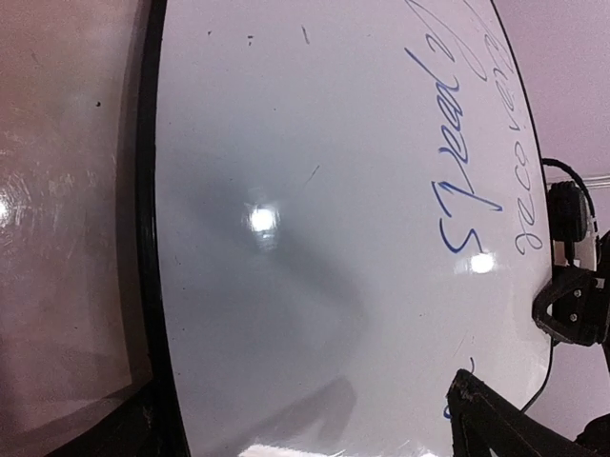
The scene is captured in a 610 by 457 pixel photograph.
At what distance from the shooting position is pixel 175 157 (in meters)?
0.100

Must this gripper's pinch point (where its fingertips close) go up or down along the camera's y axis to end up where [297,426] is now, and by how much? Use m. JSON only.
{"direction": "down", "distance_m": 0.025}

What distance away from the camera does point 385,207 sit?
14.5 cm

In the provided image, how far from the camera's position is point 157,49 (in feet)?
0.319

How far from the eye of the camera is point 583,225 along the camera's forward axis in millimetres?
230

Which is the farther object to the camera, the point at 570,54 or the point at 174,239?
the point at 570,54

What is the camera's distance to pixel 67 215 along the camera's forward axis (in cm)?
7.6

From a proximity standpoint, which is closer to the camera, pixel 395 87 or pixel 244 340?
pixel 244 340

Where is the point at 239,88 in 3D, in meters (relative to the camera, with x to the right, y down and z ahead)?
(-0.024, -0.051, 0.114)

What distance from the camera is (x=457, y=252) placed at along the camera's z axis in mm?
167

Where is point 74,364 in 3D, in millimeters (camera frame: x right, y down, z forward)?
(-64, 37, 73)

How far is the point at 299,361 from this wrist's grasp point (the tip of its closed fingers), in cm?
2.4

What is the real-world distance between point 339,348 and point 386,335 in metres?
0.026

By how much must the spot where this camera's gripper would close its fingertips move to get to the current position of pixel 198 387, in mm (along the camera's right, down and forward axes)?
(-36, 0, 2)

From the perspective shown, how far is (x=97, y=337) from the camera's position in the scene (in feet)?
0.263

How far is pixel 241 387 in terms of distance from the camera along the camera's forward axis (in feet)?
0.344

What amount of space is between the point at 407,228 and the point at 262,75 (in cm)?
9.2

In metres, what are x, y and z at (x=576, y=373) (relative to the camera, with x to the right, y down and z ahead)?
(0.678, 0.363, 0.597)

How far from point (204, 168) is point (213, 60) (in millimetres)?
41

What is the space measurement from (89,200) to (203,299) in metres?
0.047

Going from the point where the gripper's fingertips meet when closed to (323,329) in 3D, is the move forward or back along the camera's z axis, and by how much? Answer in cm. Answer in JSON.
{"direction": "forward", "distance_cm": 3.0}

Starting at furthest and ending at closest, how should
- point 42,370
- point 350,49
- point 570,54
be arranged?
point 570,54, point 350,49, point 42,370

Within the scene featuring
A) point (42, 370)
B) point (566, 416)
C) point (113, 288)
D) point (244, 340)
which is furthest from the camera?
point (566, 416)

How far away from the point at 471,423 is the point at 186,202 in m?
0.109

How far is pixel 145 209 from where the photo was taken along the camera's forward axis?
0.307 ft

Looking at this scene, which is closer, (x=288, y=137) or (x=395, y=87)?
(x=288, y=137)
